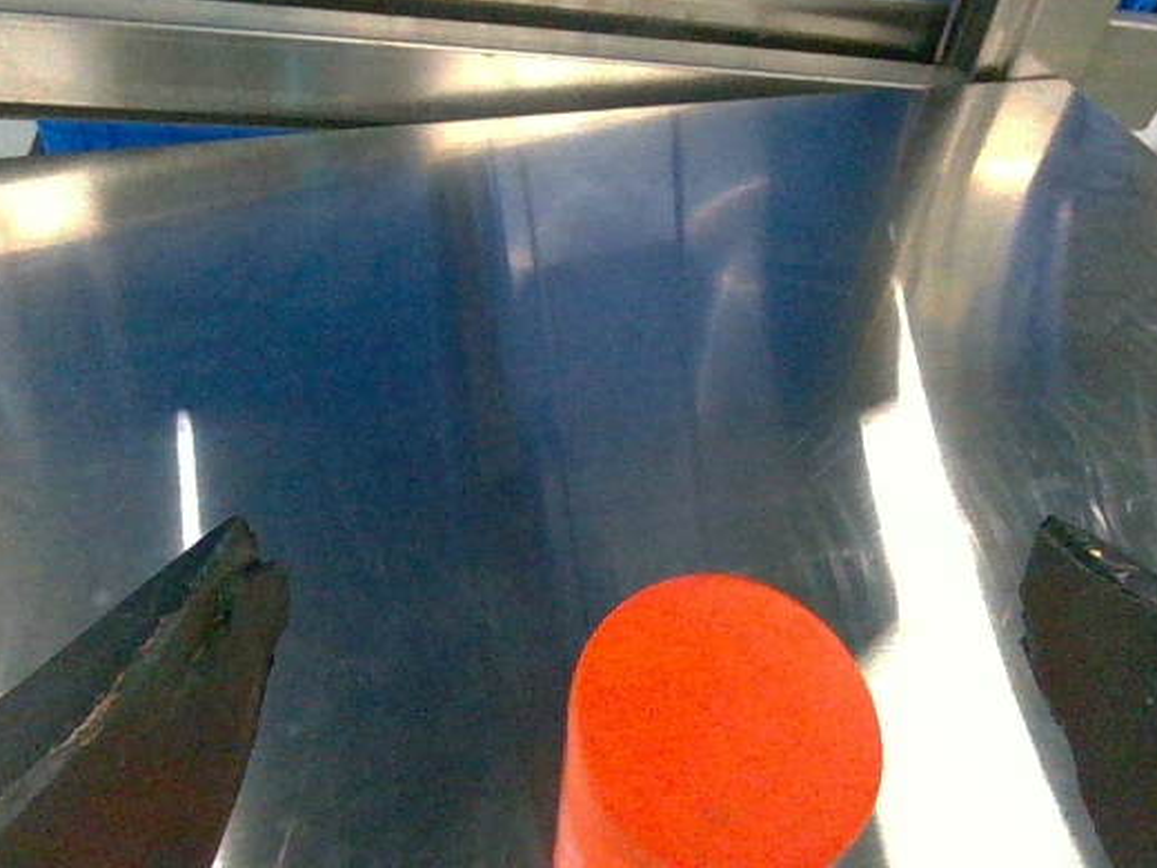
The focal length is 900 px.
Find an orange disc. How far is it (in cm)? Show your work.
Pixel: (722, 722)
Edges: (570, 721), (875, 721)
Size in the image = 875 − 570 = 305 px
Physical size ≈ 4.5 cm
Depth = focal length × physical size ÷ size in the image = 900 × 4.5 ÷ 305 = 13.3 cm
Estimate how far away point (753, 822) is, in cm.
12.2
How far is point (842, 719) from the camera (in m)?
0.133
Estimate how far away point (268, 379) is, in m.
0.303
